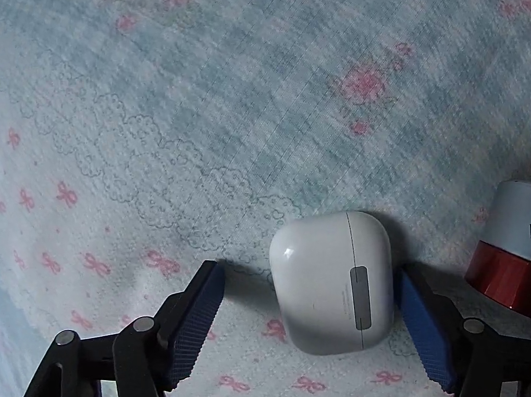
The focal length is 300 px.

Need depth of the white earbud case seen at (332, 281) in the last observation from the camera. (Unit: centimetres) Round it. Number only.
10
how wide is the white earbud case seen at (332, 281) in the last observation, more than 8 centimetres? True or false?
false
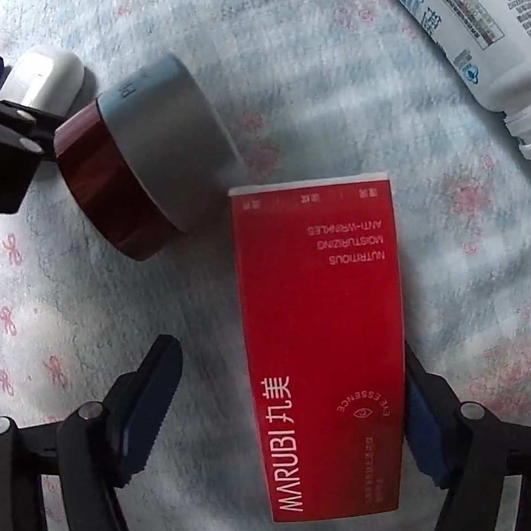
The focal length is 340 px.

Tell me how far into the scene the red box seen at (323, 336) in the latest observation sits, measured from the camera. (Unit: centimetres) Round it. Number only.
8
